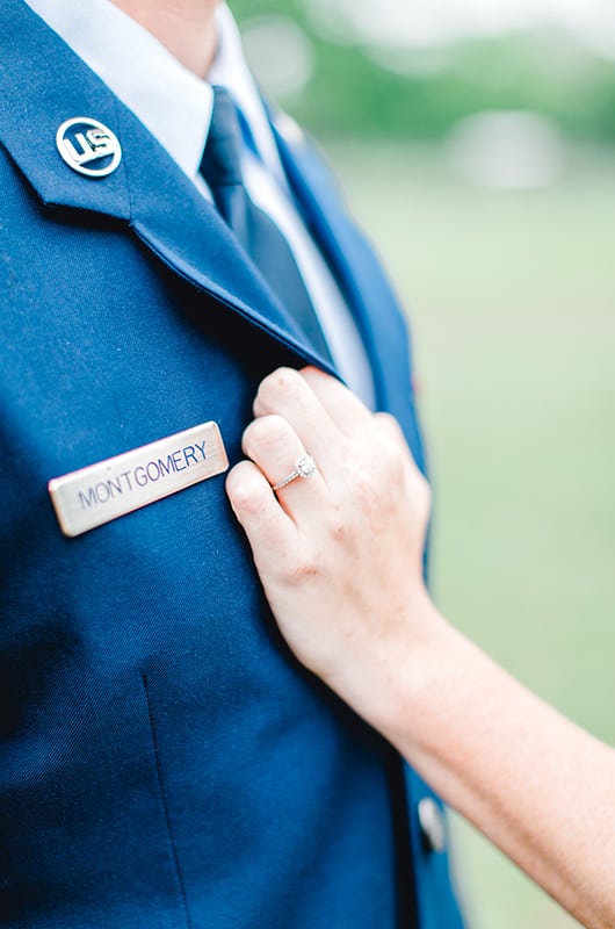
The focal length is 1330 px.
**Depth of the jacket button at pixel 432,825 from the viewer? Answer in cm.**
The jacket button at pixel 432,825 sits about 57.0 cm away.

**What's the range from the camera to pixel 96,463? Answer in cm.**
Looks like 44.7 cm.

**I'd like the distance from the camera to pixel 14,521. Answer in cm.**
That's 43.8 cm.

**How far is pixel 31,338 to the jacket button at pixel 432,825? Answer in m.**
About 0.275 m apart.

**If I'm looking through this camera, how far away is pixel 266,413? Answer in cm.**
The depth is 49.2 cm.

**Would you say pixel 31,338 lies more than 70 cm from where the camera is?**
no

